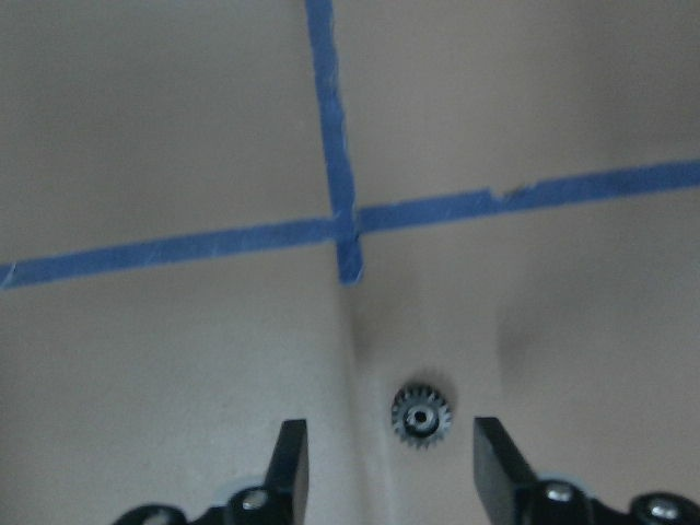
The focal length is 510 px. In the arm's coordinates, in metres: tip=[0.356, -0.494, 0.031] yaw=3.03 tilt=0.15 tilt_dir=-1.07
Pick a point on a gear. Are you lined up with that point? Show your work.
Gear: pixel (421, 416)
Going straight down, the gripper lands at: (391, 414)
Error right in the picture ~ 0.011 m
Error up in the picture ~ -0.001 m
Picture right, in the arm's axes = (cos(yaw), sin(yaw)) = (cos(3.03), sin(3.03)) = (-0.994, 0.111)
Picture up, in the arm's axes = (-sin(yaw), cos(yaw)) = (-0.111, -0.994)
Move = error right * picture right + error up * picture up = 0.011 * (-0.994, 0.111) + (-0.001) * (-0.111, -0.994) = (-0.011, 0.002) m
New position = tip + move = (0.356, -0.494) + (-0.011, 0.002) = (0.345, -0.492) m
Length of the move = sqrt((-0.011)**2 + 0.002**2) = 0.011 m
Lined up (within 0.02 m)? 0.011 < 0.02, so yes
